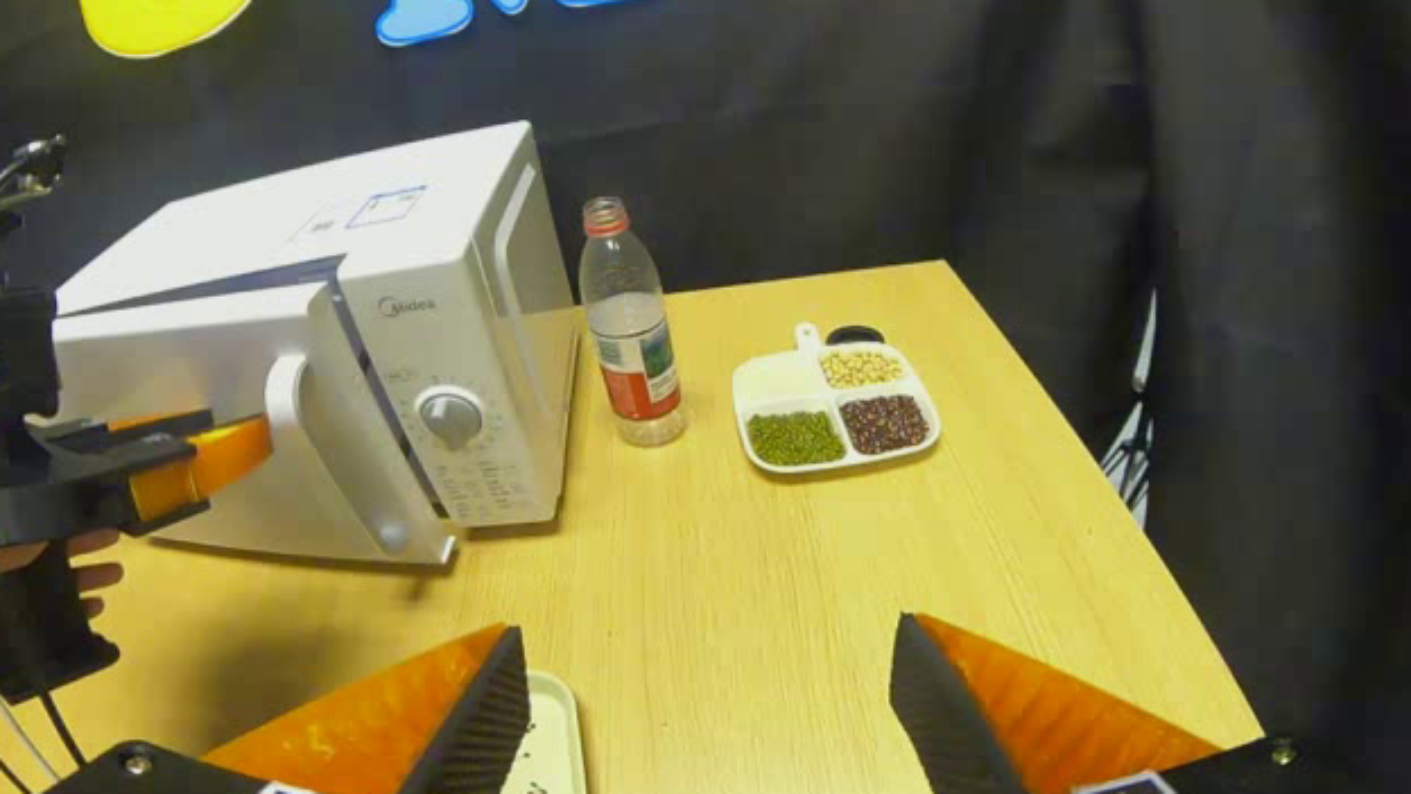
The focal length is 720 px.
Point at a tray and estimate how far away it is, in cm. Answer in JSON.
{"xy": [781, 381], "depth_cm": 62.6}
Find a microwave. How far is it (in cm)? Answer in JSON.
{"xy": [329, 301], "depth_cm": 39.5}
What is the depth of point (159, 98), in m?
0.629
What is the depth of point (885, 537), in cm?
47.2
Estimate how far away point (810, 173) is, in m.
0.766
